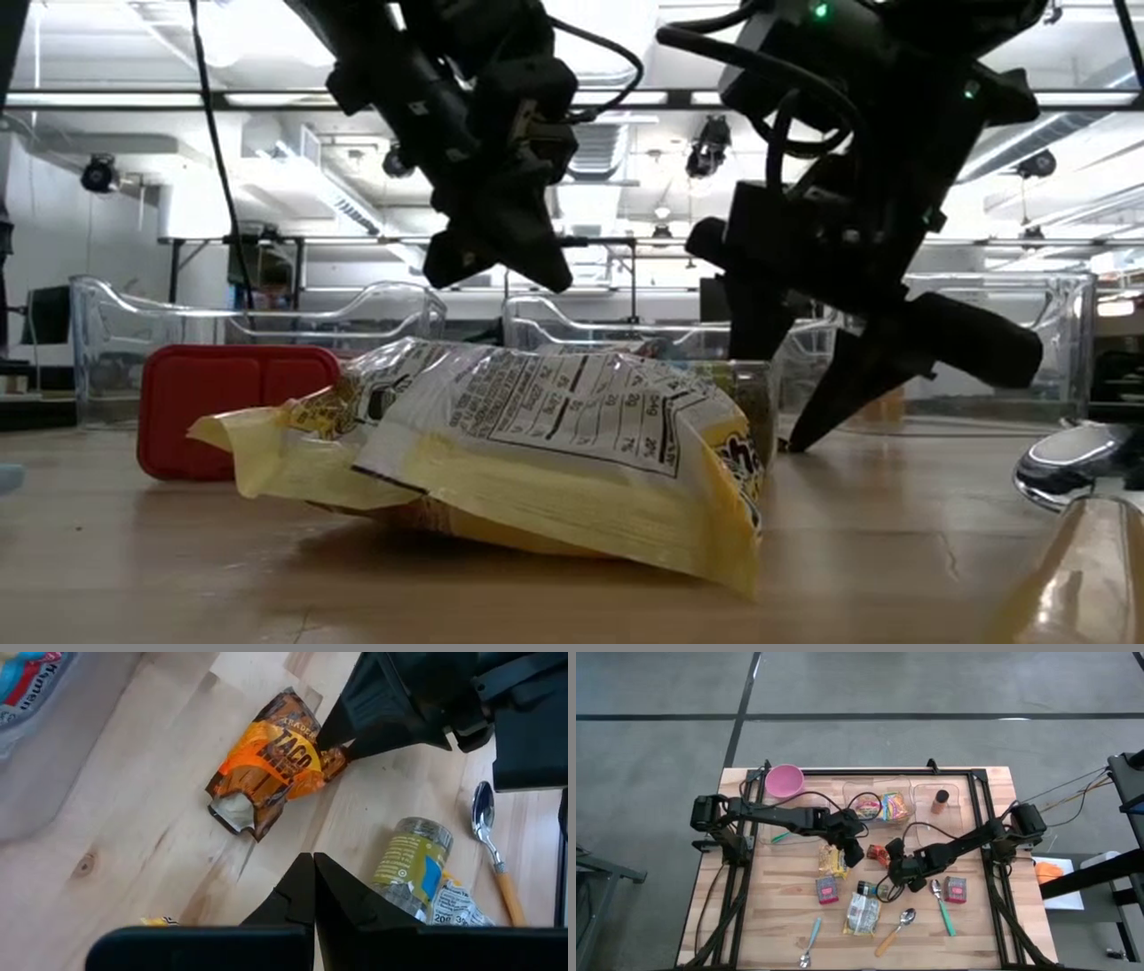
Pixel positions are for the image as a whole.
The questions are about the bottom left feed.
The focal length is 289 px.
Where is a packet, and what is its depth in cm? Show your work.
Pixel: (270, 771)
Edges: (240, 739), (296, 797)
Apparent size = sqrt((296 - 240)^2 + (797 - 739)^2) = 81 px
Actual size ≈ 5.6 cm
Depth = focal length * actual size / apparent size = 289 * 5.6 / 81 = 20.0 cm
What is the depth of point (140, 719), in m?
0.18
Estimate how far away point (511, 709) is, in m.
0.15
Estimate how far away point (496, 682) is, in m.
0.15
